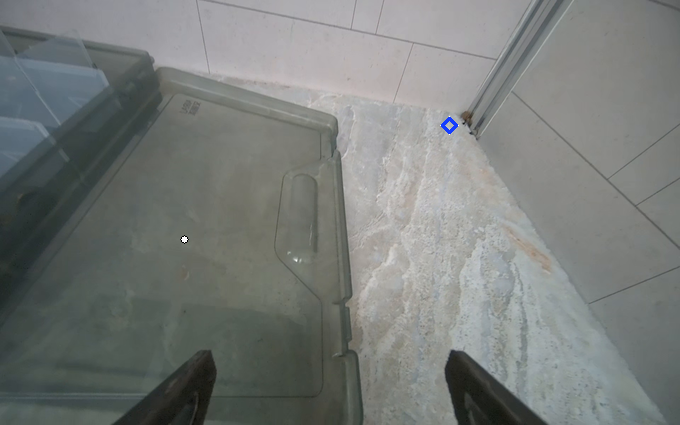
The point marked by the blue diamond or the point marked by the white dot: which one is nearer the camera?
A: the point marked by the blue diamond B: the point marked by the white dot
B
